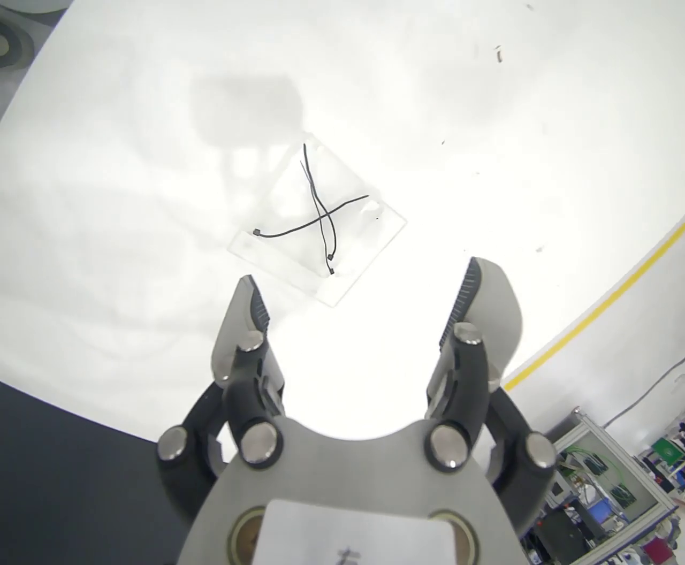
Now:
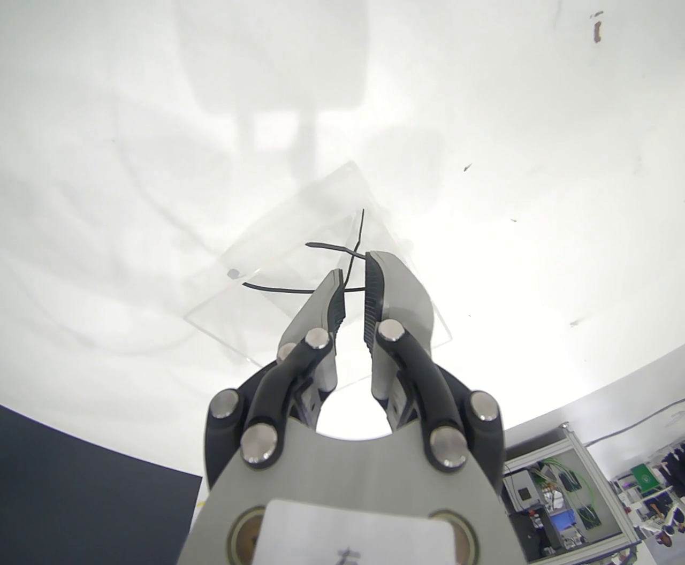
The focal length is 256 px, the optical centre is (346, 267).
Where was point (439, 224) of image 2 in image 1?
[433, 177]
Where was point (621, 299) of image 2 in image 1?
[568, 224]
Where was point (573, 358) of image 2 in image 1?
[549, 282]
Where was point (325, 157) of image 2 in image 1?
[362, 139]
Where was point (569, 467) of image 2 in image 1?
[591, 451]
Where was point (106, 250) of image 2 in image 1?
[214, 220]
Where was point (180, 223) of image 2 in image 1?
[270, 193]
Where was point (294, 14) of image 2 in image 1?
[343, 61]
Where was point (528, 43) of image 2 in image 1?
[463, 64]
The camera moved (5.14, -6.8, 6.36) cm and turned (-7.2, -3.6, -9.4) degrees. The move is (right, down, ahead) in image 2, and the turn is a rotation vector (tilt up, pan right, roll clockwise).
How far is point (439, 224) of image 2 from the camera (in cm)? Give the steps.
Match in image 1: (433, 177)
Lens distortion: small
Without the rotation = (433, 177) rotated by (7.2, 3.6, 9.4) degrees = (474, 155)
Disparity in y = 155 - 224 = -69 px
Pixels from centre = 155 - 267 = -112 px
Depth = (focal length * move down - pixels from centre * move ahead) / disparity = (256 * (-6.8) - (-112) * 6.36) / (-69) = (-1740.8 - (-712.32)) / (-69) = -1028.48 / (-69) = 14.9 cm
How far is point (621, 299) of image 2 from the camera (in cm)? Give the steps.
Match in image 1: (568, 224)
Lens distortion: too large to triangulate
Depth by eye ~ 20.1 cm
